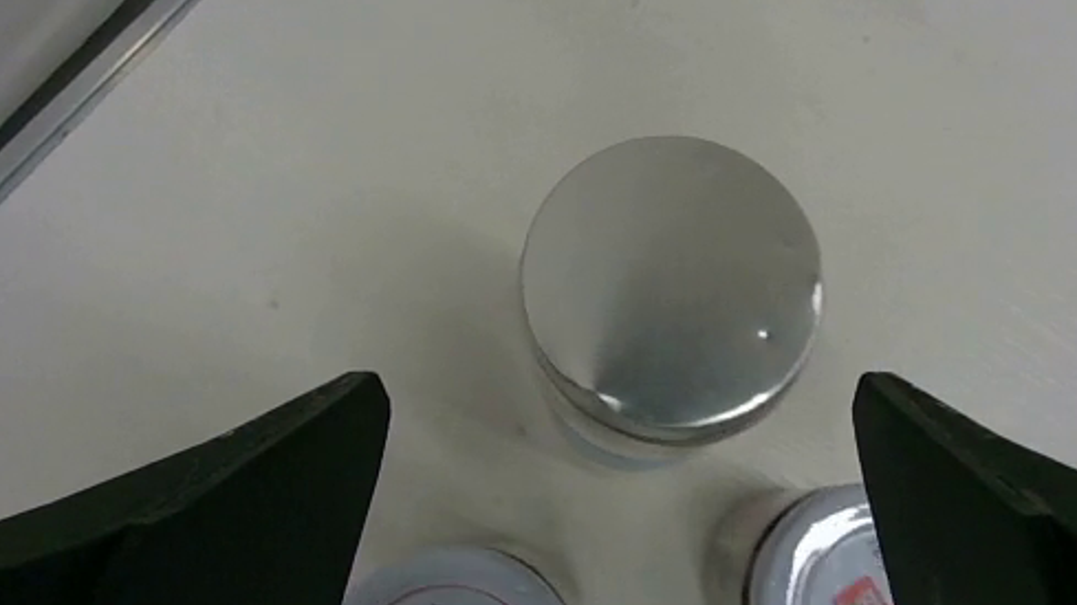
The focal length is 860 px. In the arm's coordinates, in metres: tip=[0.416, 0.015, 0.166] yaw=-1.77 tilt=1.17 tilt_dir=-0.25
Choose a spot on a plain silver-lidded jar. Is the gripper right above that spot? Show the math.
Plain silver-lidded jar: pixel (672, 265)
Where the gripper would land: (614, 399)
Error right in the picture ≈ 0.010 m
Error up in the picture ≈ 0.025 m
Picture right, in the arm's axes = (cos(yaw), sin(yaw)) = (cos(-1.77), sin(-1.77)) = (-0.198, -0.980)
Picture up, in the arm's axes = (-sin(yaw), cos(yaw)) = (0.980, -0.198)
Move = error right * picture right + error up * picture up = 0.010 * (-0.198, -0.980) + 0.025 * (0.980, -0.198) = (0.023, -0.015) m
Goal = tip + move = (0.416, 0.015) + (0.023, -0.015) = (0.439, 0.000) m
Distance to move = sqrt(0.023^2 + (-0.015)^2) = 0.027 m
Lined up (within 0.02 m)? 0.027 >= 0.02, so no
